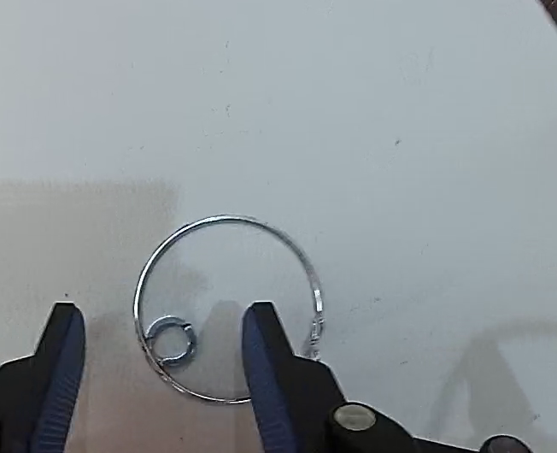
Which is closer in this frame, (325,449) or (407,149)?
(325,449)

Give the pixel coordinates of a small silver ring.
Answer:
(195,341)

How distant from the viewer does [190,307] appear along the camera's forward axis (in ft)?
0.44

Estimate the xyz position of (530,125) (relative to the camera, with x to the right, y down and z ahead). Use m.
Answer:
(0.094, -0.034, 0.176)

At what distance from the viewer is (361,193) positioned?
15.4cm

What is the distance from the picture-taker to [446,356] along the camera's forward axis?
149 millimetres

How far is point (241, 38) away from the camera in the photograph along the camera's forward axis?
0.517ft

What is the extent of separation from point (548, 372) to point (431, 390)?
0.05 meters

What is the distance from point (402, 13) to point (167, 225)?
113 mm

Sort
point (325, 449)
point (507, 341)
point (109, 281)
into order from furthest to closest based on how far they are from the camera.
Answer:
point (507, 341)
point (109, 281)
point (325, 449)

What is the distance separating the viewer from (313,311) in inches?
5.63

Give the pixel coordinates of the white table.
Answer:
(71, 100)

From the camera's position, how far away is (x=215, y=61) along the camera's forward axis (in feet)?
0.50

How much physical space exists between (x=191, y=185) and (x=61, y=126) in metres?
0.04

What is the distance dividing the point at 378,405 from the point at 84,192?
10.1cm

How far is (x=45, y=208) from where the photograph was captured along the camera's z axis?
0.431 ft

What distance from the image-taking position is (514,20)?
187 mm

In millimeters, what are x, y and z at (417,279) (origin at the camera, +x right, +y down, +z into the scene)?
(42, 16, 152)

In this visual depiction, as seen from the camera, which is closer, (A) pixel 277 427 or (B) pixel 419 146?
(A) pixel 277 427

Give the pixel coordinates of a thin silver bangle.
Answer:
(225,220)
